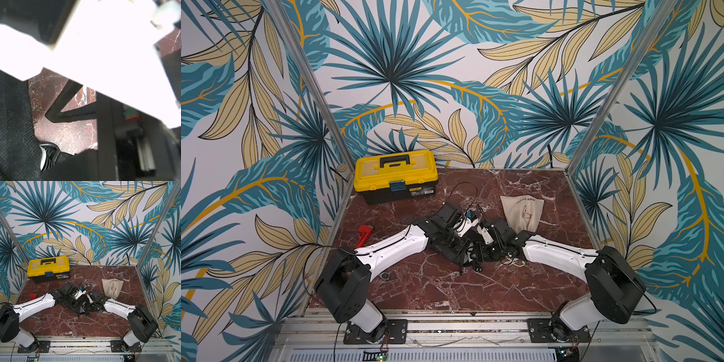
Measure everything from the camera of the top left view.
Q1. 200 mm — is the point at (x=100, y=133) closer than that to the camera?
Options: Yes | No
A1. Yes

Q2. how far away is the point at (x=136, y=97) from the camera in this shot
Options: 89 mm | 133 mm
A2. 89 mm

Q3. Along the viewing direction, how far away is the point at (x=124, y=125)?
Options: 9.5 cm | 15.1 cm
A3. 9.5 cm

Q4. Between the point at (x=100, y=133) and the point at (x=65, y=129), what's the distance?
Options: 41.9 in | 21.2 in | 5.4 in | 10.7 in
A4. 5.4 in

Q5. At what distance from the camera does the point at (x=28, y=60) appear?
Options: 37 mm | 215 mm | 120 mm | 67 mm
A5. 67 mm

